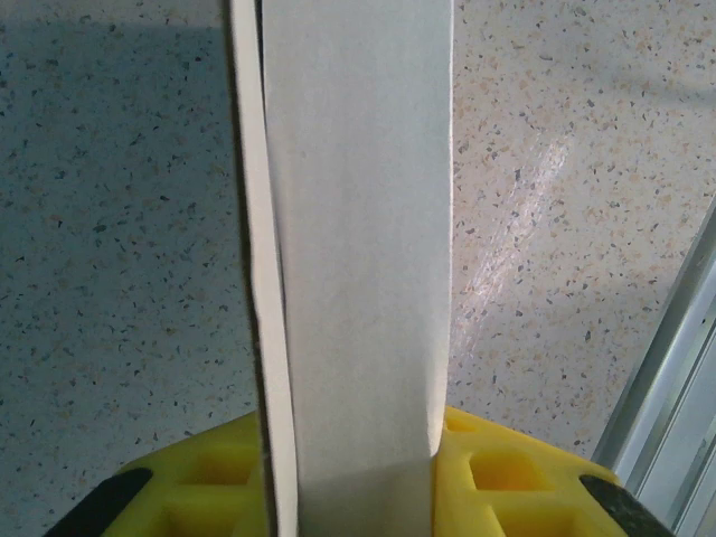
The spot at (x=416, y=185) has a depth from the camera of 6 cm.
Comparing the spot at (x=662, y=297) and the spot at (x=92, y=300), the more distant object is the spot at (x=662, y=297).
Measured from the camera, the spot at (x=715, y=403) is 22 cm away.
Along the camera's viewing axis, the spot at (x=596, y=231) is 21 cm out.
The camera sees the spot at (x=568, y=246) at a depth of 21 cm.
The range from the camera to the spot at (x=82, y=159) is 18 cm.
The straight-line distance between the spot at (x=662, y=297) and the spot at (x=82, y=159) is 27 cm.
